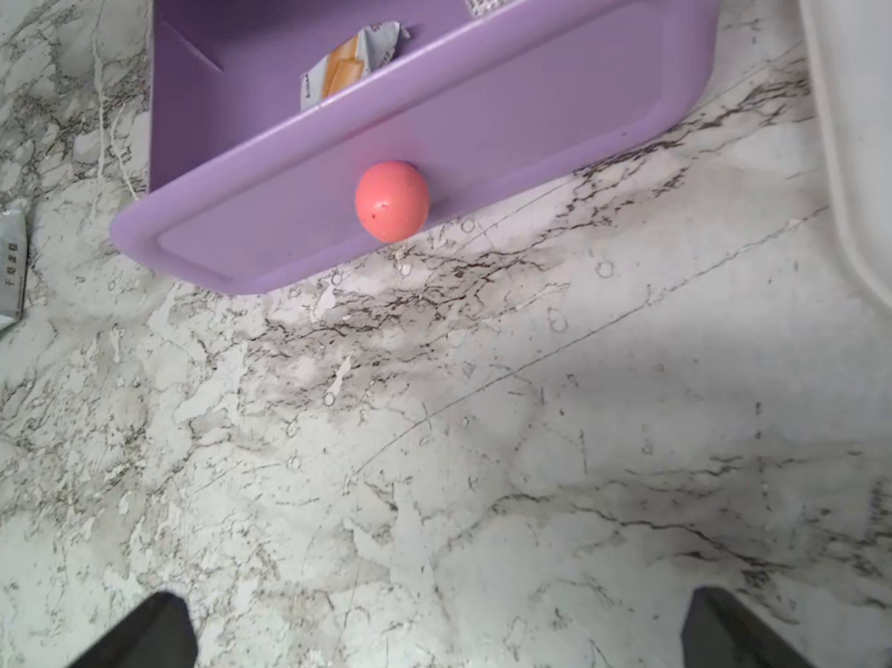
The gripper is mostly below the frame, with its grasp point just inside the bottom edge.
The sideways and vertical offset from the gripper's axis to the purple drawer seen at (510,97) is 0.8 inches right and 3.0 inches up.
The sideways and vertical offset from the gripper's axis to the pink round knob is 0.6 inches left and 2.0 inches up.
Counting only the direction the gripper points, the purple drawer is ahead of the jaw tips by 3.7 inches.
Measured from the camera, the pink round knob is 6.3 inches away.
